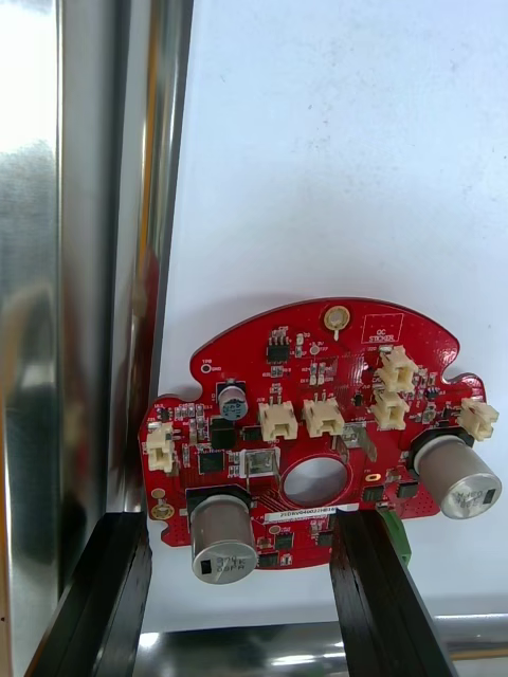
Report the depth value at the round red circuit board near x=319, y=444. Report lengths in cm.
About 10.9 centimetres.
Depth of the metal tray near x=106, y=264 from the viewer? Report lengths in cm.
About 8.1 centimetres.
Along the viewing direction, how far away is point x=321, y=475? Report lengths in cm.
About 11.5 centimetres.
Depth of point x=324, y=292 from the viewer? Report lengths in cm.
About 10.7 centimetres.
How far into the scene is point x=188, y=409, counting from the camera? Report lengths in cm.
About 9.8 centimetres.
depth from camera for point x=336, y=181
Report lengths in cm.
About 10.0 centimetres.
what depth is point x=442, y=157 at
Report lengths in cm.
About 10.2 centimetres.
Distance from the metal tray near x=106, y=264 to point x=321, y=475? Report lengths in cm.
About 8.0 centimetres.
